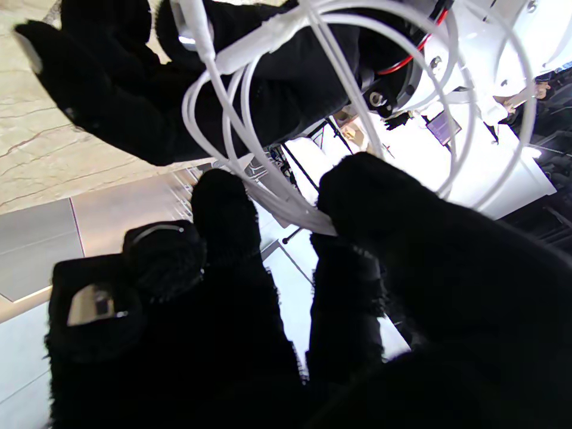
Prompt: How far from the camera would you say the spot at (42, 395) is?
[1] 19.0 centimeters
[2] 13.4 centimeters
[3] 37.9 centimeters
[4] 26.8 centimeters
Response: [3]

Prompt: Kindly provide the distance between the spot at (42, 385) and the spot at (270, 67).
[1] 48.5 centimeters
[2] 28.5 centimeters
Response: [1]

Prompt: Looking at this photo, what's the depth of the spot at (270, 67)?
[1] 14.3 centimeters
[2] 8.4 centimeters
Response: [1]

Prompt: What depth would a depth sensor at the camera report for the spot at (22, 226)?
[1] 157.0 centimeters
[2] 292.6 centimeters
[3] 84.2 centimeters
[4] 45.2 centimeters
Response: [4]

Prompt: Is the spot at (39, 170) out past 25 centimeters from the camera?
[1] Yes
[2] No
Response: [1]

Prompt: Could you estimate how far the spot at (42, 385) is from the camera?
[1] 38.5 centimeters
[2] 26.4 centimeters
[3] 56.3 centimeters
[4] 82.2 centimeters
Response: [1]

